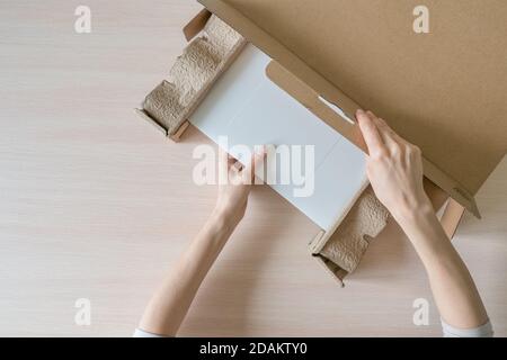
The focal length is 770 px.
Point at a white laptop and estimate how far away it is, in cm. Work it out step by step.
Pixel: (278, 127)
Edges: (220, 78), (355, 199)
Span in the image = sqrt((355 - 220)^2 + (199 - 78)^2) = 181 px
True span ≈ 27.0 cm
Distance = focal length * true span / span in the image = 770 * 27.0 / 181 = 114.9 cm
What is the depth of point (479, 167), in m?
0.99
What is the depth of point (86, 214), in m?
1.18
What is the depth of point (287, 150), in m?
1.14
